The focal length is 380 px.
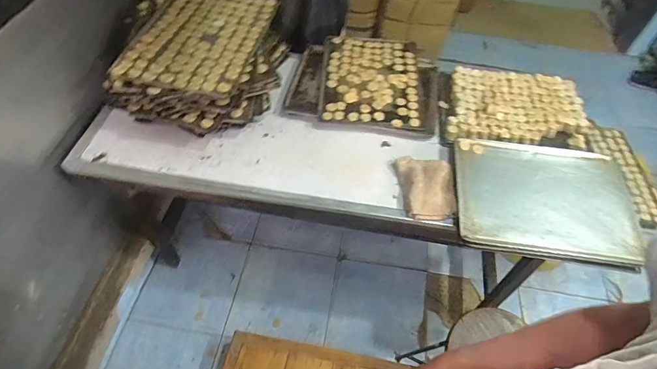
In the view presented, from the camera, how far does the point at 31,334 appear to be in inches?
52.78

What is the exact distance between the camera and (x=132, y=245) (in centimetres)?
152.2

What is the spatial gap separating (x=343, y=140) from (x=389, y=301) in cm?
84.8

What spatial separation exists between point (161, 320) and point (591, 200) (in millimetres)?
1600

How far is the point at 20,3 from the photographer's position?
71.5 centimetres

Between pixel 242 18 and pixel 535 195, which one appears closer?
pixel 535 195

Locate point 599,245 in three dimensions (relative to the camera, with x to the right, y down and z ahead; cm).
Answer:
(66.0, 14.9, 91.6)

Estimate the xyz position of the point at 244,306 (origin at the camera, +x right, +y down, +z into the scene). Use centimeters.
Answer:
(-34.9, 50.9, 162.8)

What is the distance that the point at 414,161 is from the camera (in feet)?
3.552

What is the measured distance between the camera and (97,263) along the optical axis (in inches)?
57.80

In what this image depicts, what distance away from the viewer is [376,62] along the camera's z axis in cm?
133.5

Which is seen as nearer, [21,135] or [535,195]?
[535,195]

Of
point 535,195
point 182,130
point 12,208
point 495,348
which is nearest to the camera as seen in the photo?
point 495,348

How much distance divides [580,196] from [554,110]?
0.348 m

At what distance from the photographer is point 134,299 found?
5.145 feet

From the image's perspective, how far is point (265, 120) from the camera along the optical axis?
1.186m

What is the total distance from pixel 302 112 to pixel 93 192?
2.673 feet

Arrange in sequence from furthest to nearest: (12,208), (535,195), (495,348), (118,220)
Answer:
1. (118,220)
2. (12,208)
3. (535,195)
4. (495,348)

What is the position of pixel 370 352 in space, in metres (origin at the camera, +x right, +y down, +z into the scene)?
(0.174, 0.682, 1.565)

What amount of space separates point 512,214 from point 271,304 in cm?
107.6

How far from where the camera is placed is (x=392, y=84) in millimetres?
1271

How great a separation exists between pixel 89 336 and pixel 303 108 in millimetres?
1142
